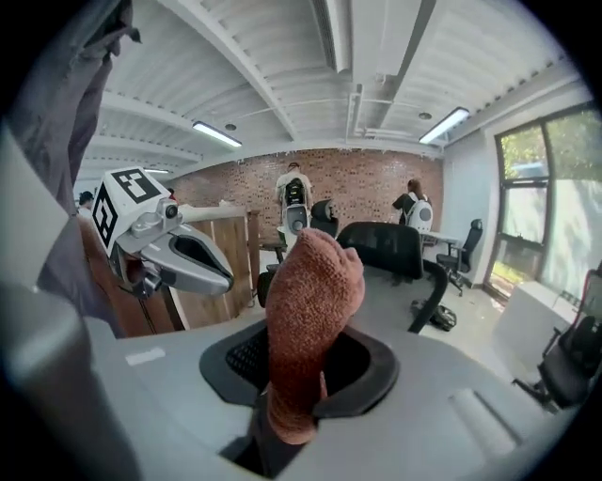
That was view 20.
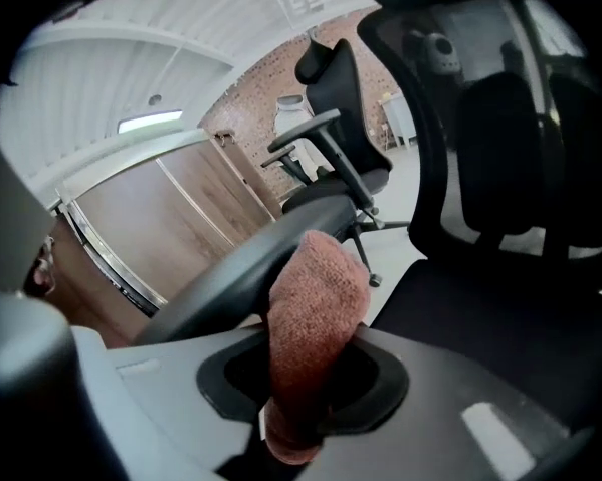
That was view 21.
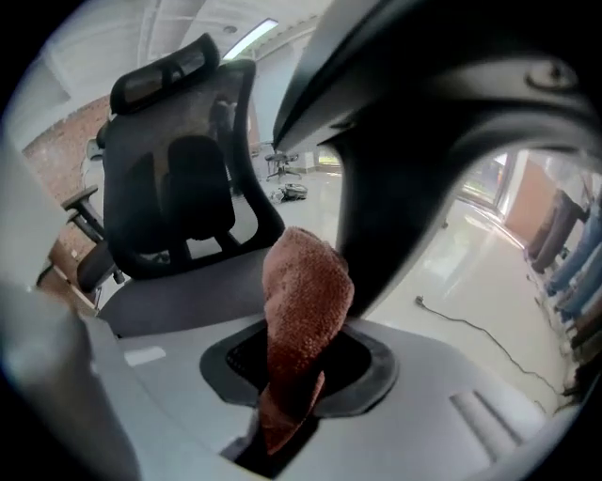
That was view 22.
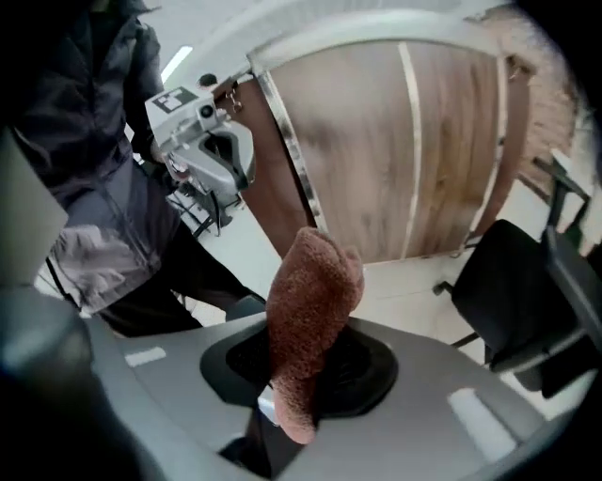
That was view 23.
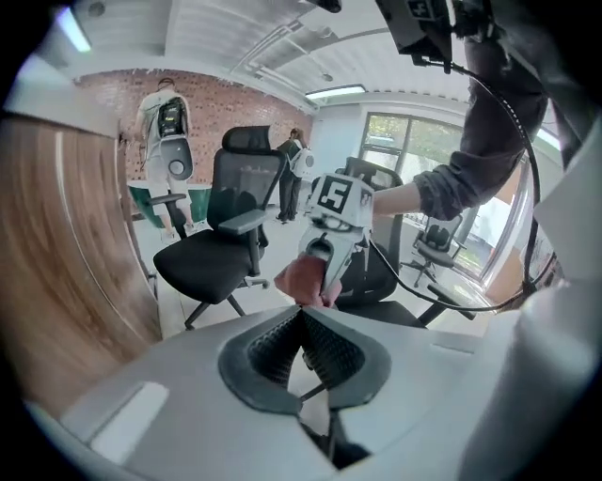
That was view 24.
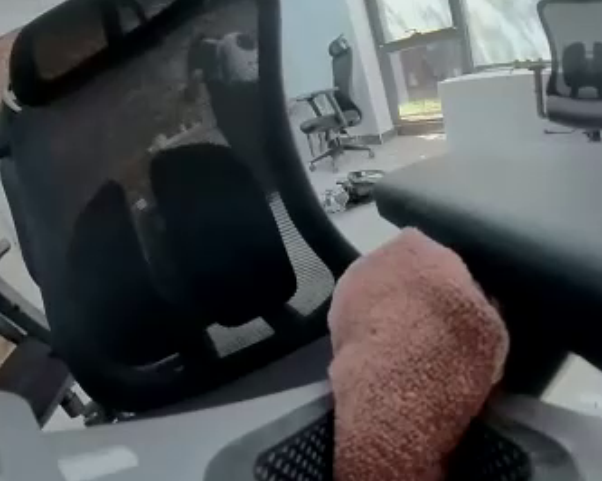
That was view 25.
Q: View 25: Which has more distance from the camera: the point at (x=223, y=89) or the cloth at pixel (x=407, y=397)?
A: The point at (x=223, y=89)
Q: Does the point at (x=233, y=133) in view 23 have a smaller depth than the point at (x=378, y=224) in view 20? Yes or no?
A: Yes
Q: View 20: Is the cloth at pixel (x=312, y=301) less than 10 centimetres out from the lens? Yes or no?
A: Yes
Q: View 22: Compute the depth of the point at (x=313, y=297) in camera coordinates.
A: 6.4 centimetres
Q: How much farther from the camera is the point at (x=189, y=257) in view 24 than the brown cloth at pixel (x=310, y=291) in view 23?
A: 52.9 centimetres
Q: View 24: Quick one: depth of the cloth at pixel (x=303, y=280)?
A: 19.6 centimetres
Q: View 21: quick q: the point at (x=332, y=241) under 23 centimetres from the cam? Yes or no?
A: Yes
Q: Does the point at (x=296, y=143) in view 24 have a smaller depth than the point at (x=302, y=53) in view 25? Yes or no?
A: Yes
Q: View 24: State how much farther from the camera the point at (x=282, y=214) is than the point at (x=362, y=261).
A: 198.4 centimetres
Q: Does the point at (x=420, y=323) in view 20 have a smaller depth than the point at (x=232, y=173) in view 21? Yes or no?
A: Yes
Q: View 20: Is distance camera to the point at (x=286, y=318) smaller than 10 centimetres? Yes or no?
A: Yes
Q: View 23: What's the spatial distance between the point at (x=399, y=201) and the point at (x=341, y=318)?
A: 51.9 centimetres
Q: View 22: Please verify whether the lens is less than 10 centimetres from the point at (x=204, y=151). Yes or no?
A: No
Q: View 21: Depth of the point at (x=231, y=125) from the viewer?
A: 237.7 centimetres
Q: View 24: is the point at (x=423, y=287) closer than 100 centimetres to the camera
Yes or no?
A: No
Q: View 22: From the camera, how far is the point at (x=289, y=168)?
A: 252.4 centimetres
